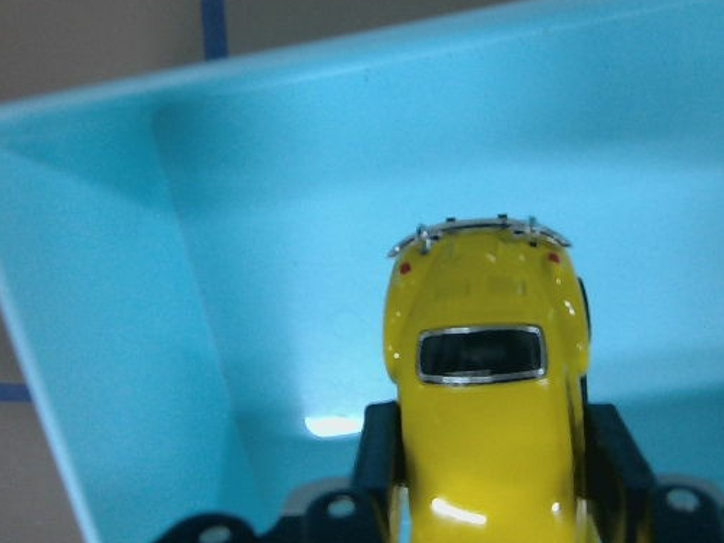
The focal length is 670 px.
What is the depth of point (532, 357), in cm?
13.6
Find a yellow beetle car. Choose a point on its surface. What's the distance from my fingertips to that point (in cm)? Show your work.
Where the fingertips would meet: pixel (490, 442), depth: about 16.0 cm
Yellow beetle car: pixel (487, 312), depth: about 13.9 cm
Ahead = object depth - fingertip depth = 13.9 - 16.0 = -2.1 cm
Right of the fingertips: about -0.2 cm
Down from the fingertips: about -3.4 cm
Total distance = sqrt(ahead^2 + right^2 + down^2) = sqrt((-2.1)^2 + (-0.2)^2 + (-3.4)^2) = 4.0 cm
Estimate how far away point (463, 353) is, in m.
0.14
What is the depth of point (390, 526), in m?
0.13
